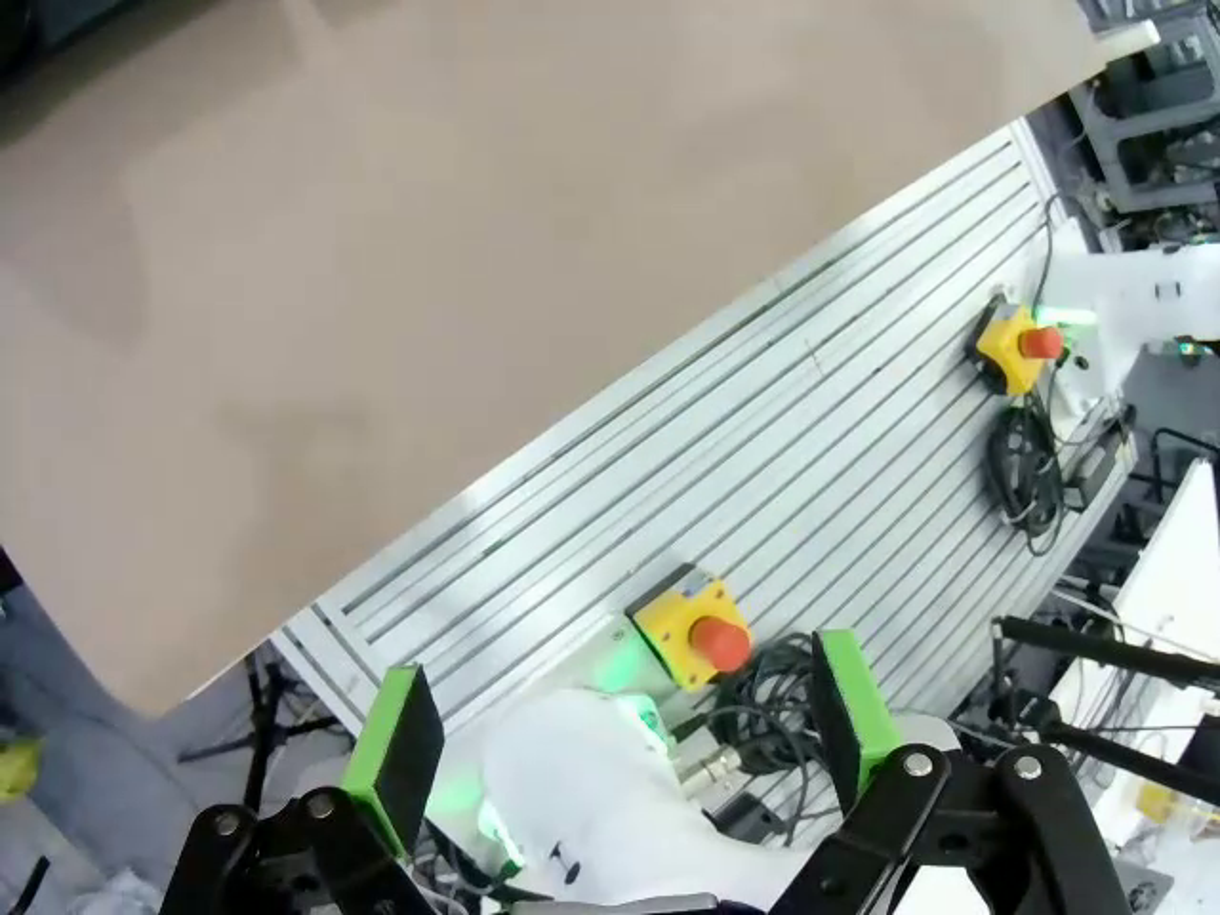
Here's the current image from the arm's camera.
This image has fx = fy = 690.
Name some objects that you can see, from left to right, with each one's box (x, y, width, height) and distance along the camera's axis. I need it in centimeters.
1. black tripod: [177, 654, 162, 162], 83.3 cm
2. yellow object: [627, 566, 122, 126], 54.9 cm
3. yellow object: [976, 305, 69, 91], 67.5 cm
4. black tripod: [991, 616, 229, 188], 70.1 cm
5. yellow object: [1136, 782, 84, 43], 80.2 cm

